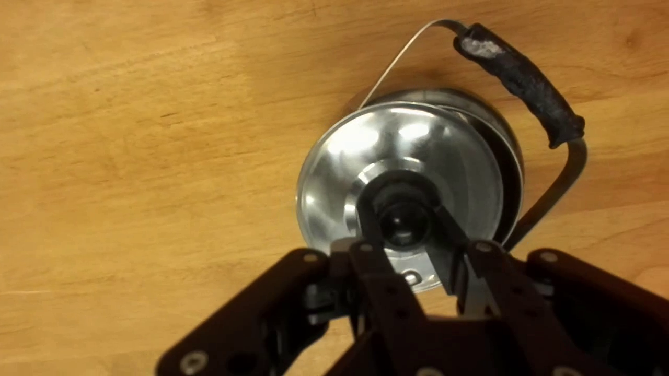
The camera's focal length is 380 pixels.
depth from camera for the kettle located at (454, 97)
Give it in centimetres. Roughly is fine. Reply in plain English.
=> Measured from the camera, the kettle located at (454, 97) is 17 cm away.
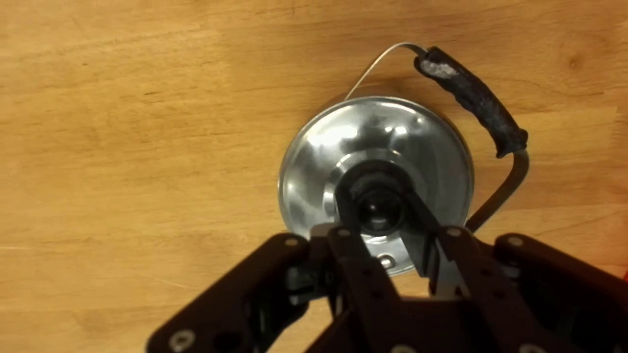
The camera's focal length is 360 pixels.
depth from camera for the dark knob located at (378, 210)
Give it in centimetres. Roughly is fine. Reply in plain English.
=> Measured from the camera, the dark knob located at (378, 210) is 16 cm away.
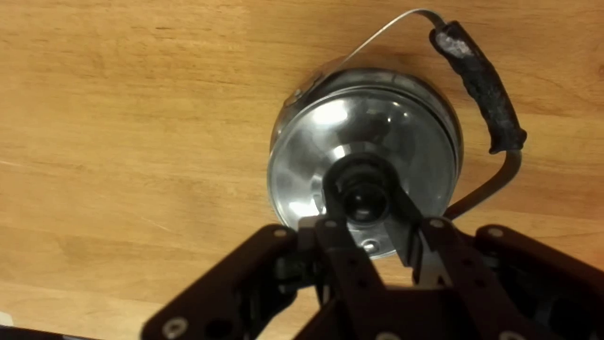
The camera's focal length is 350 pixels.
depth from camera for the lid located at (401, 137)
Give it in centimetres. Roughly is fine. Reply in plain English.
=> Measured from the camera, the lid located at (401, 137) is 17 cm away.
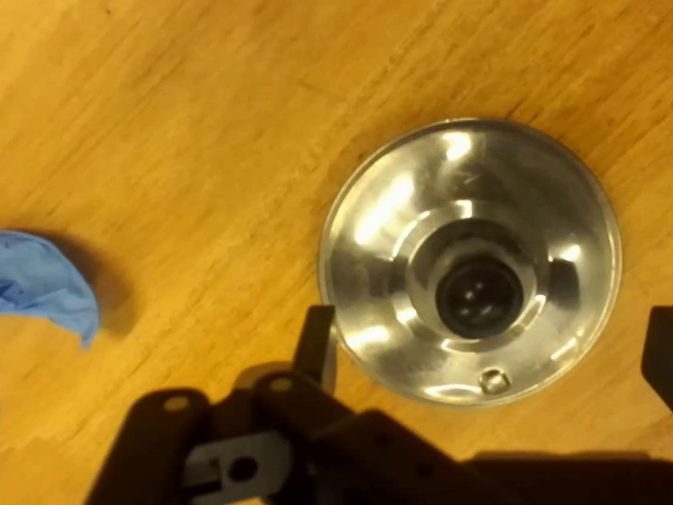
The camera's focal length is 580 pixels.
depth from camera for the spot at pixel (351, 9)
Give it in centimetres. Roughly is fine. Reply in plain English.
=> Measured from the camera, the spot at pixel (351, 9) is 17 cm away.
